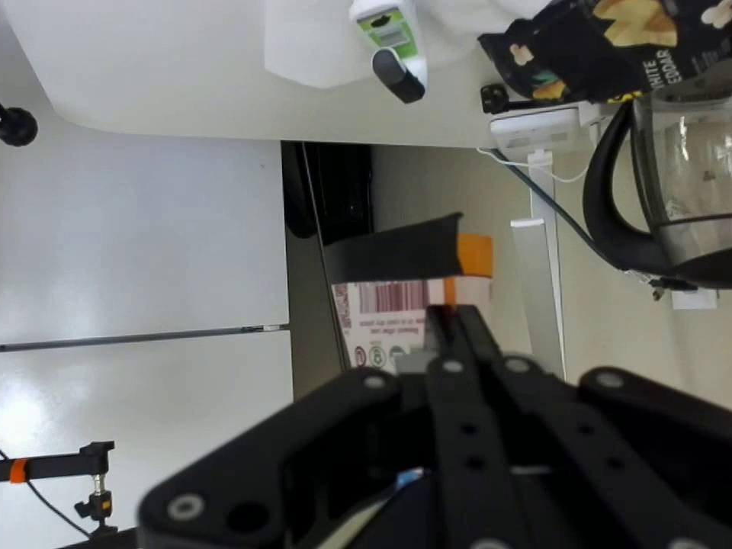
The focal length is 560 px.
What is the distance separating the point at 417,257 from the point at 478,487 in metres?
0.099

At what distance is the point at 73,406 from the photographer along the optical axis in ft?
3.829

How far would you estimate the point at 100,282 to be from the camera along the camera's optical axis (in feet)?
3.878

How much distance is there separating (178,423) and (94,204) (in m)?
0.518

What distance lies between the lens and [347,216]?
195.2 centimetres

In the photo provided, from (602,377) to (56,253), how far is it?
124.1cm

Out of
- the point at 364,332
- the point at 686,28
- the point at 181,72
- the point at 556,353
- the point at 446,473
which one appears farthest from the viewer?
the point at 556,353

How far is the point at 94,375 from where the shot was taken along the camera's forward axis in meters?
1.182

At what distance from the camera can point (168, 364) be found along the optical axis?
4.080 feet

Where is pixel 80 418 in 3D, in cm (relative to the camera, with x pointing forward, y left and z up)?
(117.4, 60.9, -30.6)

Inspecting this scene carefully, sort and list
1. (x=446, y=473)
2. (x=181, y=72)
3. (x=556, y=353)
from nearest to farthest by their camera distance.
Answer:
1. (x=446, y=473)
2. (x=181, y=72)
3. (x=556, y=353)

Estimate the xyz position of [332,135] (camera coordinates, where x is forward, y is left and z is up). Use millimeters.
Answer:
(760, 46, 189)

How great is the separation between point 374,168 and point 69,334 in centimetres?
113.2

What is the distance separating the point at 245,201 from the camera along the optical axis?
1311mm

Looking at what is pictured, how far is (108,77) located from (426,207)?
46.16 inches

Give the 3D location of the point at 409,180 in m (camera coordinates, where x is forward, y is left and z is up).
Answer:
(1.702, -0.132, 0.286)

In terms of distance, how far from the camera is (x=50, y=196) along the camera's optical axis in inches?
44.88

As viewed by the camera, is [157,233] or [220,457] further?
[157,233]

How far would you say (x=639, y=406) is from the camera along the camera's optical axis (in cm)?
11.3

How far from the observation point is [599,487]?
0.273ft

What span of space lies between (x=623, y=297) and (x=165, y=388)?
0.951m

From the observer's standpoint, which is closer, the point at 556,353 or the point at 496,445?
the point at 496,445

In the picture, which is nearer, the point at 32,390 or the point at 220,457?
the point at 220,457
